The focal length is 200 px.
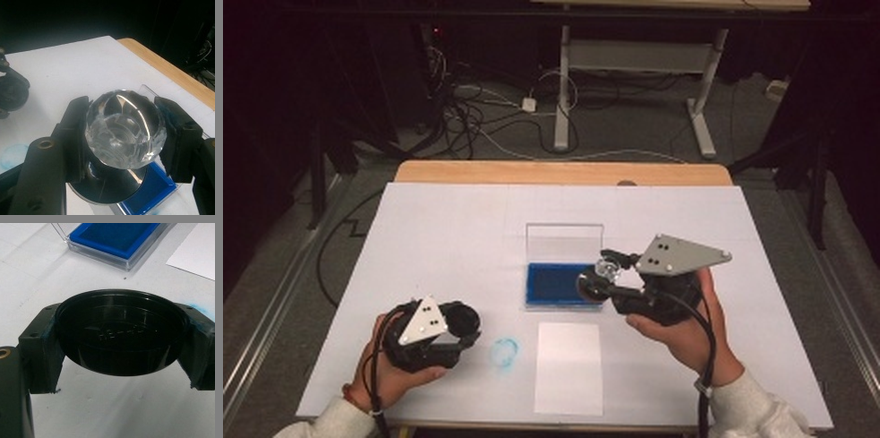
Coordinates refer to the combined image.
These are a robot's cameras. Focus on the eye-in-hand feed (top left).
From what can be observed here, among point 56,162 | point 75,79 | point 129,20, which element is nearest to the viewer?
point 56,162

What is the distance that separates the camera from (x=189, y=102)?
1.445 ft

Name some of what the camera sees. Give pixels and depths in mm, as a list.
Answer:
- knob (124, 128): 86 mm

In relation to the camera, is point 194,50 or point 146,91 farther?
point 194,50

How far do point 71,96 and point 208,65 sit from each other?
1.86m

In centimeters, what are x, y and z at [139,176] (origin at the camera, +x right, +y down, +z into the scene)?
(1.8, 3.8, 10.8)

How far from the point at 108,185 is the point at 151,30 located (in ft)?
4.98

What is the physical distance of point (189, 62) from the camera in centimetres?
176.9

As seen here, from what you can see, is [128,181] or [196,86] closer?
[128,181]

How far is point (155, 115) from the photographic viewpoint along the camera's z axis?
88 mm

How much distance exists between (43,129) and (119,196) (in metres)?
0.26

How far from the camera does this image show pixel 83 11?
39.52 inches

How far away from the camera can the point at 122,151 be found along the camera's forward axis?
0.273 ft

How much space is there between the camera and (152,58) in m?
0.60

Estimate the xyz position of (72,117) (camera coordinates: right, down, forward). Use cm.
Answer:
(-1.5, 0.4, 8.4)

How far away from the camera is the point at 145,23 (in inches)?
56.21

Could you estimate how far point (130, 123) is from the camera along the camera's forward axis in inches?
3.39

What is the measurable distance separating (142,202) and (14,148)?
0.20 metres
